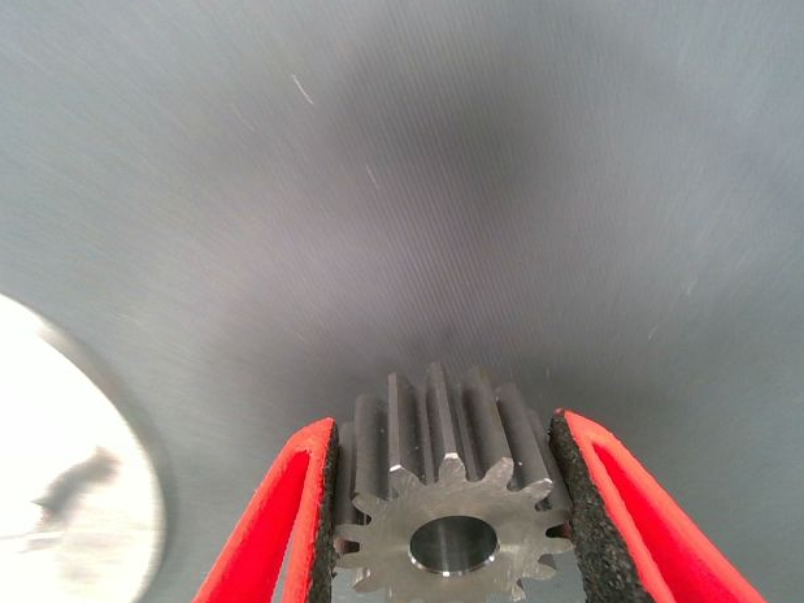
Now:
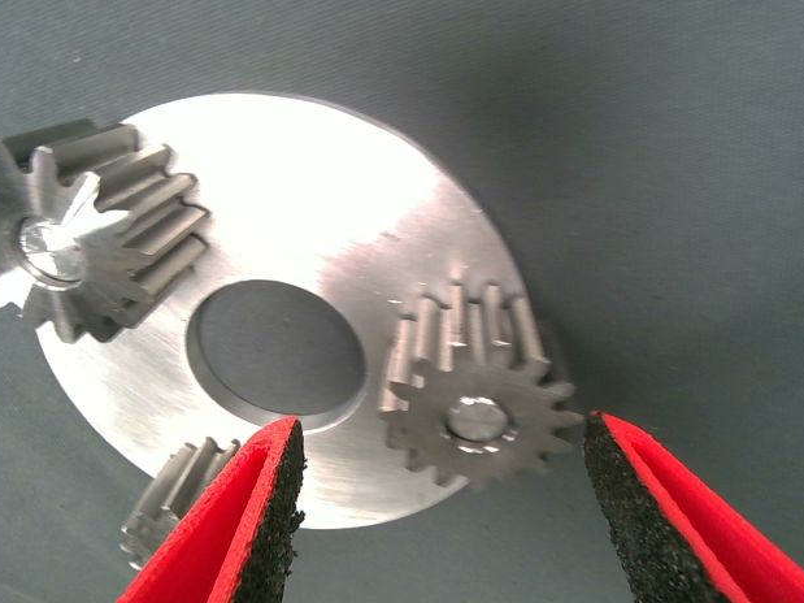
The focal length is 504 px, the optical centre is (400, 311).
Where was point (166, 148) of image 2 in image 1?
out of view
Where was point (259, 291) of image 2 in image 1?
out of view
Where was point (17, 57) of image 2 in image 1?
out of view
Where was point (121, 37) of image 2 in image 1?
out of view
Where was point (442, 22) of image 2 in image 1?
out of view
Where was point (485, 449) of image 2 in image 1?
moved
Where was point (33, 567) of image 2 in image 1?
out of view
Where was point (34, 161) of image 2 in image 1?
out of view
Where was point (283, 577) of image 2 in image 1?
on the gripper
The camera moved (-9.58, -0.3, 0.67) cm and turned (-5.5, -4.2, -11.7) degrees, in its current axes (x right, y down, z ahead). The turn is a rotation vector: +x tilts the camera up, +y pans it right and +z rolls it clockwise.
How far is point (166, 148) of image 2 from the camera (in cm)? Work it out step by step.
Same point in image 1: out of view, so can't triangulate
Depth: about 11.0 cm
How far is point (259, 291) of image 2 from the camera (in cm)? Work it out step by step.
Same point in image 1: out of view, so can't triangulate
Depth: about 13.3 cm
